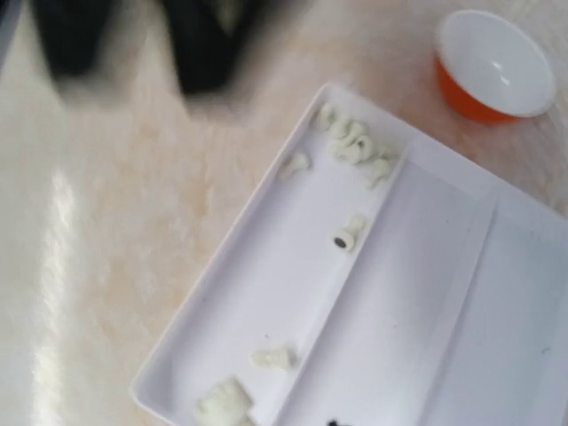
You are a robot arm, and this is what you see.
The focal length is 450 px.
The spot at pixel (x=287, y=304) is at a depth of 0.310 meters.
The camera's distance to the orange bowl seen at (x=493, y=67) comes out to 0.403 meters.
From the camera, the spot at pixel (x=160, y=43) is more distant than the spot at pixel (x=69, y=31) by 0.313 meters.
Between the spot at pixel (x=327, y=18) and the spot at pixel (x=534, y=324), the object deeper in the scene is the spot at pixel (x=327, y=18).
